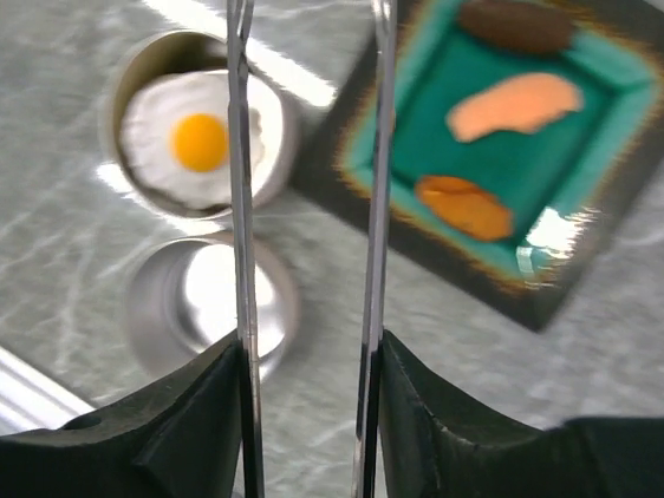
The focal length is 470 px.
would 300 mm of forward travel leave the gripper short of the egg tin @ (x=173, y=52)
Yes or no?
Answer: no
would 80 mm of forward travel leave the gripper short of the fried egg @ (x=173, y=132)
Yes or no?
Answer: yes
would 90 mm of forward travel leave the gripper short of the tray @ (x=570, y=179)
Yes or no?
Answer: yes
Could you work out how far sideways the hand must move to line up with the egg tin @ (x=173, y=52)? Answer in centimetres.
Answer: 9.4 cm to the left
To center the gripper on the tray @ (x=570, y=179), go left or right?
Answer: right
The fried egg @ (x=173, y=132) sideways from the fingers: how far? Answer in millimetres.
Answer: 96 mm to the left
